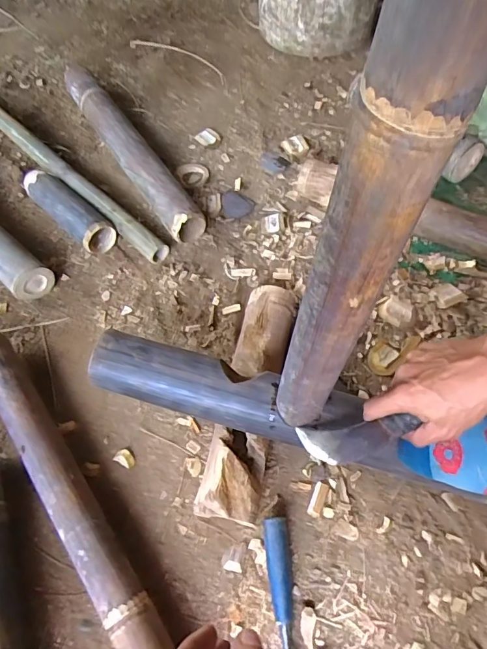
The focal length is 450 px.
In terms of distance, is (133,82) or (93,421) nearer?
(93,421)

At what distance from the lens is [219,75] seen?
97.7 cm

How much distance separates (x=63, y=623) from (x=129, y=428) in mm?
221

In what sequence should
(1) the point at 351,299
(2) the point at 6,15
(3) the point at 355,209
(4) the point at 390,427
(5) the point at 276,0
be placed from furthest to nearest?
(2) the point at 6,15
(5) the point at 276,0
(4) the point at 390,427
(1) the point at 351,299
(3) the point at 355,209

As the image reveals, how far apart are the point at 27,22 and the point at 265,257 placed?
93.9cm

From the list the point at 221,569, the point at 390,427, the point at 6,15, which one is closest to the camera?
the point at 390,427

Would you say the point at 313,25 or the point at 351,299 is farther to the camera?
the point at 313,25

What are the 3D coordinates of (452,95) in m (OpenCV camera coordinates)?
(0.088, -0.096, 0.189)

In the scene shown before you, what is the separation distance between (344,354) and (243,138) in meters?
0.65

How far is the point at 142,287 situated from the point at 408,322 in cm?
41.4

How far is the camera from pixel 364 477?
0.55 metres

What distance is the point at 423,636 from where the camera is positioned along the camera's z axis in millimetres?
472

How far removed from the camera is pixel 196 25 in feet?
3.57

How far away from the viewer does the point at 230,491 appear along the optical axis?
0.51 metres

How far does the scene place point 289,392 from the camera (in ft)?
1.46

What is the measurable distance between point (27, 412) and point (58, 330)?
0.561 feet

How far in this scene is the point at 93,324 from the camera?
2.281ft

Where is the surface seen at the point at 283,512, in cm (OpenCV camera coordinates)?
(4.7, 22.3, 53.2)

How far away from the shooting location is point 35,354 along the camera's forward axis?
66.7 cm

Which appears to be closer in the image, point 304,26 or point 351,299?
point 351,299

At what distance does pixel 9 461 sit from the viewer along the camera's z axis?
585mm

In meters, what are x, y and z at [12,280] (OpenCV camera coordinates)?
(-0.353, -0.067, 0.686)

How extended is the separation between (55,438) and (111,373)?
0.12m
